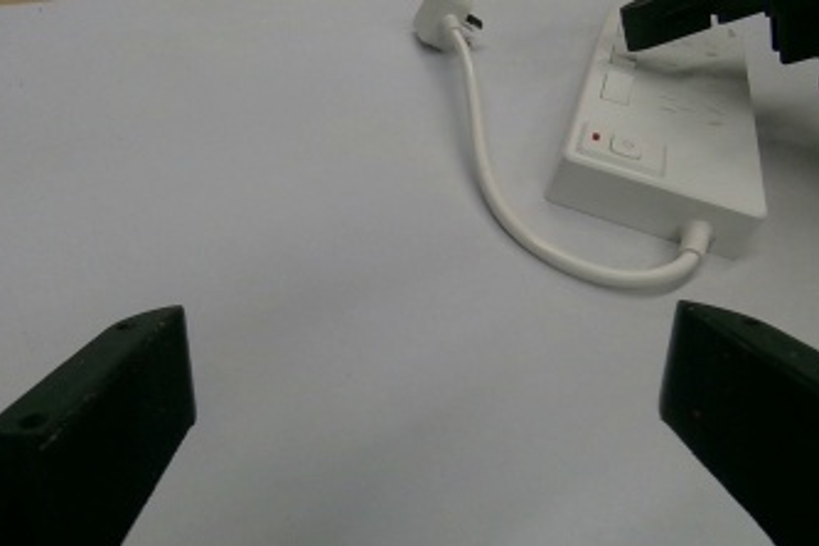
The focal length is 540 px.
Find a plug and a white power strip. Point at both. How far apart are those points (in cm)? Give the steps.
Plug: at (431, 28), depth ≈ 33.1 cm
White power strip: at (660, 163), depth ≈ 23.3 cm
Difference in the image plane ≈ 14.1 cm
Depth difference = 33.1 - 23.3 = 9.8 cm
Straight-line distance = √(difference in the image plane² + depth difference²) = √(14.1² + 9.8²) = 17.2 cm
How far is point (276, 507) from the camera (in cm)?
14.8
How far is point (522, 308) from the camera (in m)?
0.204
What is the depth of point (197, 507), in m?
0.146
